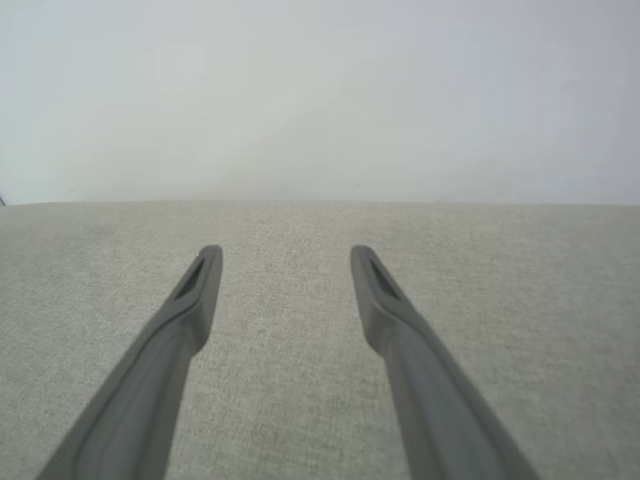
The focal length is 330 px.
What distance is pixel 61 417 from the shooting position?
149 mm

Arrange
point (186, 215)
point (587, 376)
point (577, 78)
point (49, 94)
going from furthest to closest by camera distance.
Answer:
1. point (49, 94)
2. point (577, 78)
3. point (186, 215)
4. point (587, 376)

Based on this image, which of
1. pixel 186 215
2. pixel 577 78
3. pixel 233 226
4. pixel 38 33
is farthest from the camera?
pixel 38 33

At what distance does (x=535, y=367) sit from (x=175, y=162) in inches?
23.47

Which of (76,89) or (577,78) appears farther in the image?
(76,89)

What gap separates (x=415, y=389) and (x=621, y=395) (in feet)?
0.47

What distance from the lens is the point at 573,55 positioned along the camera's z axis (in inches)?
15.78

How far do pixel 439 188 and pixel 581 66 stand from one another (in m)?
0.21

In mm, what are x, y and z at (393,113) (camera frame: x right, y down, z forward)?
(102, -180, 470)

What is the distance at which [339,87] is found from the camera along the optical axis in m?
0.46

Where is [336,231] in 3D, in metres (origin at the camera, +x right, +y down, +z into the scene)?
(0.014, -0.007, 0.287)

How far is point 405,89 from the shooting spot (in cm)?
45.1

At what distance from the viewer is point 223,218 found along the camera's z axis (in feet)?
1.09

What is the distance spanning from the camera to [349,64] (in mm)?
446

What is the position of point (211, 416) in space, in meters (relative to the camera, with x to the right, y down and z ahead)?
(-0.051, 0.084, 0.148)

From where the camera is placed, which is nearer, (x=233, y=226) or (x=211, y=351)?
(x=211, y=351)

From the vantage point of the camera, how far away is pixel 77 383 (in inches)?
6.48

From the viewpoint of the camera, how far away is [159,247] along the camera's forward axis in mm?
283

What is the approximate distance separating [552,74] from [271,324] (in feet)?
1.50

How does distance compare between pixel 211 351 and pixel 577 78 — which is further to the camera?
pixel 577 78

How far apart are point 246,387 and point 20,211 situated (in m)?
0.50

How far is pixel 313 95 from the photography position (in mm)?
475

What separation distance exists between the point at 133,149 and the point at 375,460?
2.114 ft
